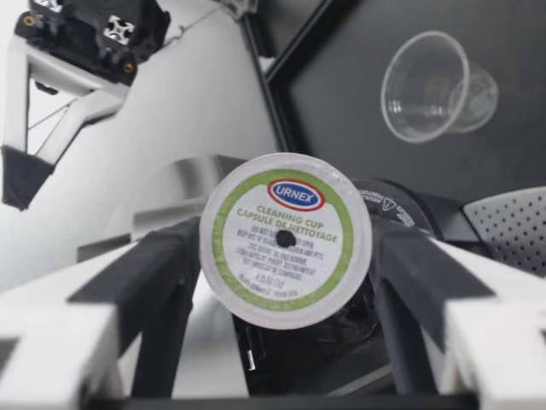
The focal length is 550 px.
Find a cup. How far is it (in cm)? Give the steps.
Location: (437, 94)
Edges: (394, 56), (469, 132)
Size in pixels = sqrt((469 - 394)^2 + (132 - 56)^2) = 107 px
Actual size ≈ 9.7 cm
Distance from the camera = focal length * actual size / size in pixels = 550 * 9.7 / 107 = 49.9 cm
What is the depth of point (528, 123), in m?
0.450
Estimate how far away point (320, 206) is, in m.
0.114
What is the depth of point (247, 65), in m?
0.793
